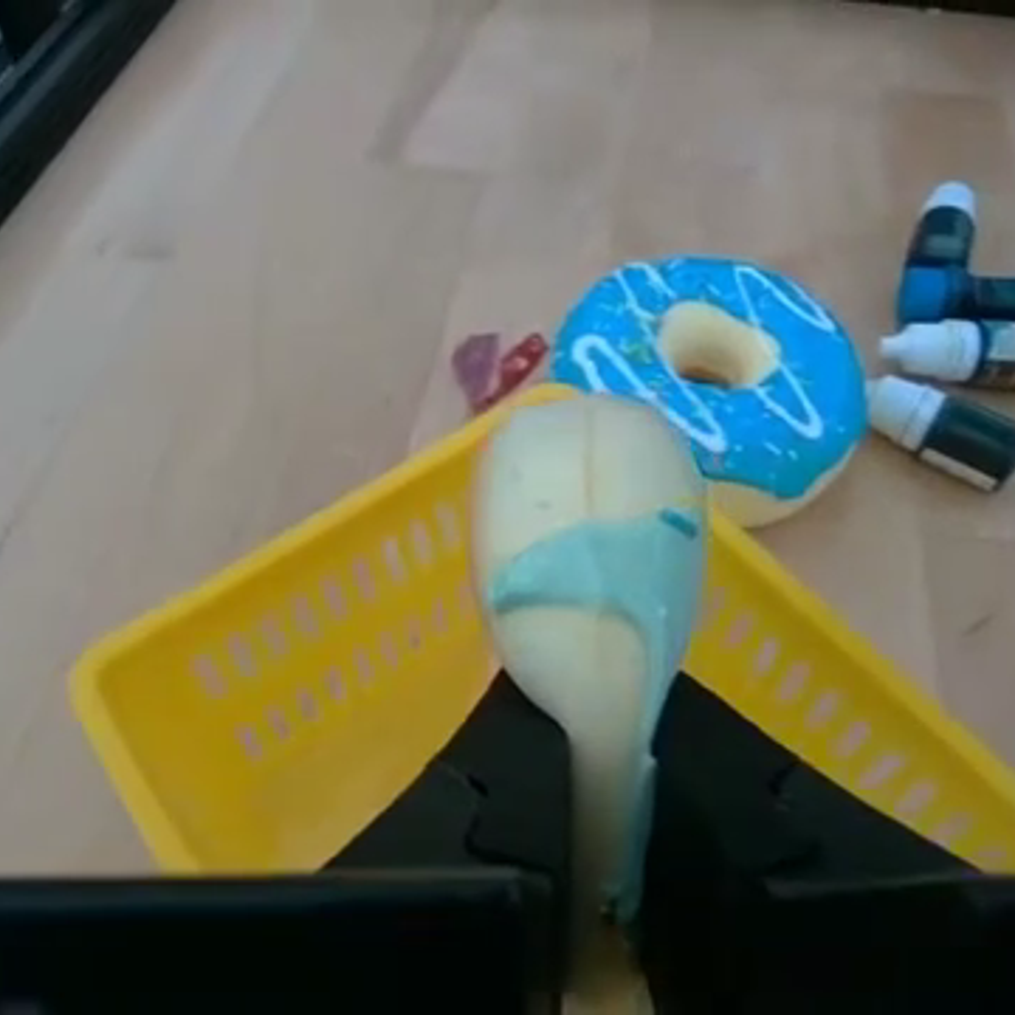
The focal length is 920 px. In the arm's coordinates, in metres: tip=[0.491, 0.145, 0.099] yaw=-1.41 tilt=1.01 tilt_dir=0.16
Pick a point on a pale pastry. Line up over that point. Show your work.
Pale pastry: pixel (590, 576)
Spot straight below the gripper: (579, 677)
Offset right in the image ≈ -0.002 m
Offset up in the image ≈ -0.004 m
Image right, in the arm's axes = (cos(yaw), sin(yaw)) = (cos(-1.41), sin(-1.41)) = (0.160, -0.987)
Image up, in the arm's axes = (-sin(yaw), cos(yaw)) = (0.987, 0.160)
Move = offset right · image right + offset up · image up = -0.002 · (0.160, -0.987) + (-0.004) · (0.987, 0.160) = (-0.004, 0.001) m
Target = tip + move = (0.491, 0.145) + (-0.004, 0.001) = (0.487, 0.146) m
Distance to move = √((-0.004)² + 0.001²) = 0.004 m
Already lined up (within 0.02 m)? 0.004 < 0.02, so yes
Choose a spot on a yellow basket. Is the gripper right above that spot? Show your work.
Yellow basket: pixel (263, 703)
Spot straight below the gripper: (579, 677)
Offset right in the image ≈ -0.057 m
Offset up in the image ≈ 0.030 m, ignoring height (the point only appears below the landing spot because of the viewpoint)
Image right, in the arm's axes = (cos(yaw), sin(yaw)) = (cos(-1.41), sin(-1.41)) = (0.160, -0.987)
Image up, in the arm's axes = (-sin(yaw), cos(yaw)) = (0.987, 0.160)
Move = offset right · image right + offset up · image up = -0.057 · (0.160, -0.987) + 0.030 · (0.987, 0.160) = (0.020, 0.061) m
Target = tip + move = (0.491, 0.145) + (0.020, 0.061) = (0.511, 0.206) m
Distance to move = √(0.020² + 0.061²) = 0.064 m
Lined up (within 0.02 m)? 0.064 ≥ 0.02, so no
